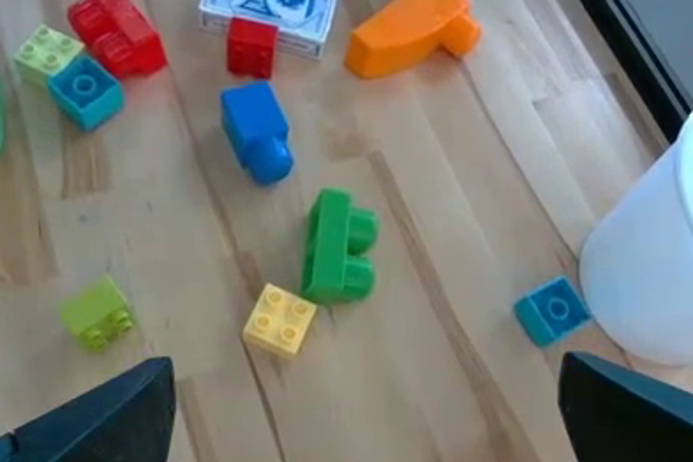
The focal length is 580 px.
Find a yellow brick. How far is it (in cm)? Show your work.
Position in the image: (281, 318)
Edges: (267, 347), (292, 294)
Size in the image = sqrt((292 - 267)**2 + (347 - 294)**2) = 59 px
True size ~ 3.3 cm
Depth = focal length * true size / size in the image = 580 * 3.3 / 59 = 32.4 cm
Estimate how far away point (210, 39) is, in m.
0.41
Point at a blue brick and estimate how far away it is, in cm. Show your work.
Position in the image: (551, 311)
Edges: (525, 328), (578, 296)
Size in the image = sqrt((578 - 525)**2 + (328 - 296)**2) = 62 px
True size ~ 3.7 cm
Depth = focal length * true size / size in the image = 580 * 3.7 / 62 = 34.6 cm
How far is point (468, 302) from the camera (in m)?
0.37
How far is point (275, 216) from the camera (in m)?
0.37
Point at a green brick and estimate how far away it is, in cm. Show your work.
Position in the image: (339, 275)
Edges: (337, 302), (344, 193)
Size in the image = sqrt((344 - 337)**2 + (302 - 193)**2) = 109 px
True size ~ 6.6 cm
Depth = focal length * true size / size in the image = 580 * 6.6 / 109 = 35.1 cm
